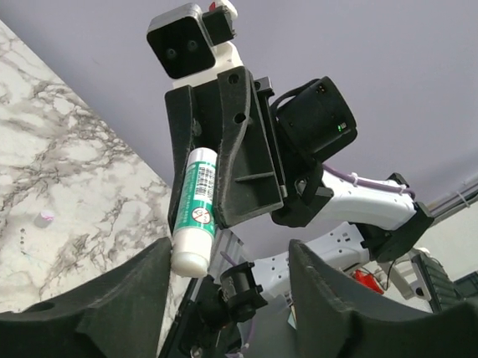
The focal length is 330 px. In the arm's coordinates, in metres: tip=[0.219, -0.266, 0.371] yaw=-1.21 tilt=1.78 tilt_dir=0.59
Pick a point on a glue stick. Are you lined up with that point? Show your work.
Glue stick: pixel (194, 230)
Where the gripper would land if lowered vertically: (215, 257)
Offset right in the image ≈ -0.016 m
Offset up in the image ≈ 0.004 m
Image right, in the arm's axes = (cos(yaw), sin(yaw)) = (cos(-1.21), sin(-1.21)) = (0.353, -0.936)
Image up, in the arm's axes = (-sin(yaw), cos(yaw)) = (0.936, 0.353)
Move = offset right × image right + offset up × image up = -0.016 × (0.353, -0.936) + 0.004 × (0.936, 0.353) = (-0.002, 0.016) m
New position = tip + move = (0.219, -0.266) + (-0.002, 0.016) = (0.217, -0.250) m
Distance to move = √((-0.002)² + 0.016²) = 0.016 m
Lined up (within 0.02 m)? 0.016 < 0.02, so yes
